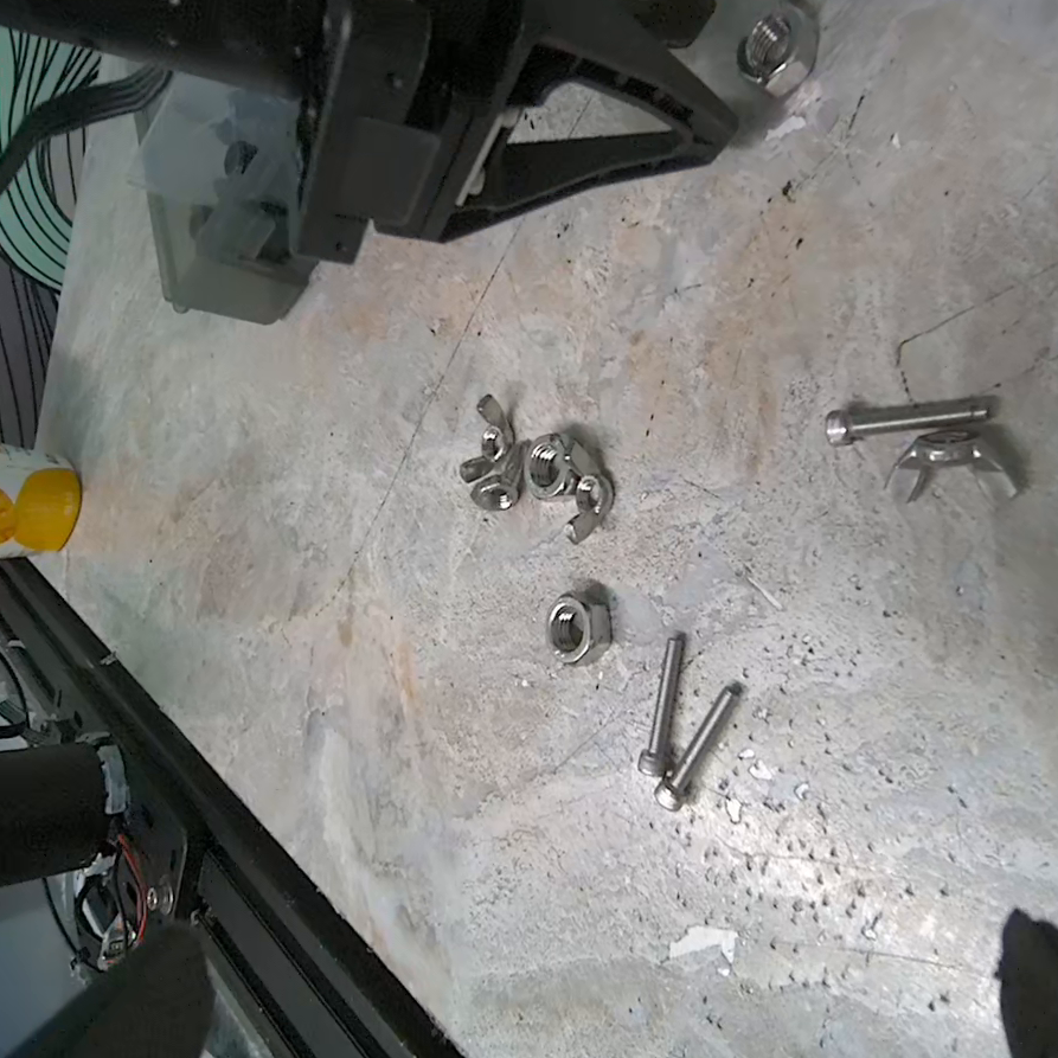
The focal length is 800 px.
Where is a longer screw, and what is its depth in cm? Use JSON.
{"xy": [724, 703], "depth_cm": 20.9}
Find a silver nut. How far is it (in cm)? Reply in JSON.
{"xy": [575, 619], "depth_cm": 24.6}
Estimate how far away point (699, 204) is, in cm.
23.1
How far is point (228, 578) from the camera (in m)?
0.397
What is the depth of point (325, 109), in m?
0.148
